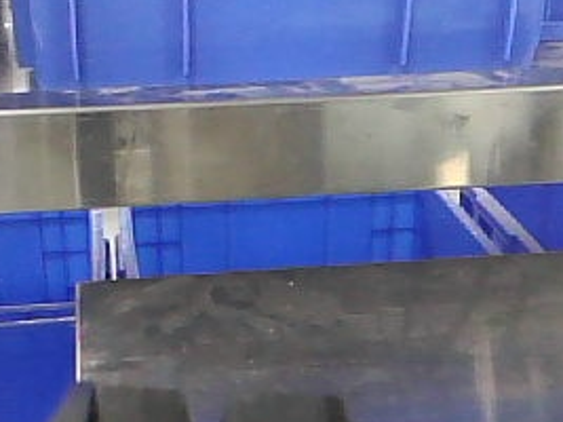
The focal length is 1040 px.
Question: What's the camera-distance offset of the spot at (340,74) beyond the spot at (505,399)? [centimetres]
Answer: About 16.8 cm.

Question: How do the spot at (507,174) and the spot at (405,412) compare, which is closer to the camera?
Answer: The nearer one is the spot at (405,412).

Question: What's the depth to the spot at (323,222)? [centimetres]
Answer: Looks like 128.8 cm.

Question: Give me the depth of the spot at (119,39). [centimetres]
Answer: It's roughly 63.2 cm from the lens.

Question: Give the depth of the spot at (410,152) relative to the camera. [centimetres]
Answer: It's 59.7 cm away.

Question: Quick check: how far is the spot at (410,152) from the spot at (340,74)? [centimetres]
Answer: Roughly 8.9 cm.

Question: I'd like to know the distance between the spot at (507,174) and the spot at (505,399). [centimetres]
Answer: Straight line: 16.8 cm.

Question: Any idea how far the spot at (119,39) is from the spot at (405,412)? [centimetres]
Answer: Roughly 29.4 cm in a straight line.

